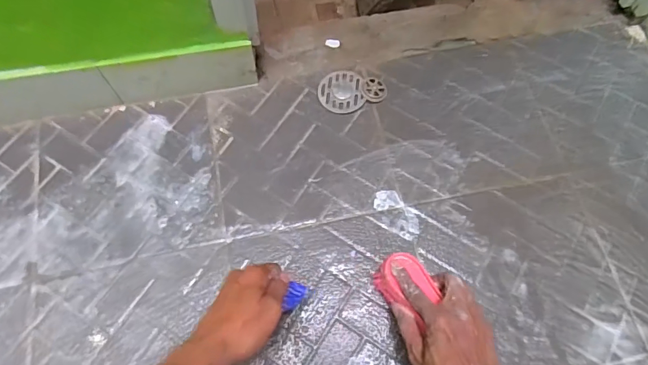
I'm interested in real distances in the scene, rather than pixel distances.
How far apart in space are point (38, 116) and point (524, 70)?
0.747 meters

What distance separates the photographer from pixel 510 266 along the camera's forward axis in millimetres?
569

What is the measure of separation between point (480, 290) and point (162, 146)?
48.2 cm

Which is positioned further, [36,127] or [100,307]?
[36,127]

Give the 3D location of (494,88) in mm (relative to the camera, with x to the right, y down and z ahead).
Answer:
(266, -146, 676)

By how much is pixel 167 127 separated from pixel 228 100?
9.9cm

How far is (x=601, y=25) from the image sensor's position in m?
0.719

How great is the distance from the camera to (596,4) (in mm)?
741

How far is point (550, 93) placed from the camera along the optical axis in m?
0.674

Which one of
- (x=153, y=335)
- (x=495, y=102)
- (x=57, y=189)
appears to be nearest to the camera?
(x=153, y=335)

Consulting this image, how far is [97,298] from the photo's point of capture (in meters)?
0.548

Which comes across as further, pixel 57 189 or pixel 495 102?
pixel 495 102

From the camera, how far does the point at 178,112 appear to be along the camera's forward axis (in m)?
0.650

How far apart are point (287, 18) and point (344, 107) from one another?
0.276 m

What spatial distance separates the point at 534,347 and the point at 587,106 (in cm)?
37.6

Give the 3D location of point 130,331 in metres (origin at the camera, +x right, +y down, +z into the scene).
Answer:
(-0.240, 0.185, 0.535)

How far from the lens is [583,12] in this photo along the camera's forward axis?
28.60 inches

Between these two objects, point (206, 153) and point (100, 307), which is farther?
point (206, 153)

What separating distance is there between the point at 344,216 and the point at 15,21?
456 mm

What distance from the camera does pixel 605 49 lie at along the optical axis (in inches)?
27.69

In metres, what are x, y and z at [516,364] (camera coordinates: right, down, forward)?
(0.236, 0.222, 0.528)

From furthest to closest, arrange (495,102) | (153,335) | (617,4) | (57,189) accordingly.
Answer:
(617,4) > (495,102) > (57,189) > (153,335)

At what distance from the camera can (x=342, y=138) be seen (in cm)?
63.8
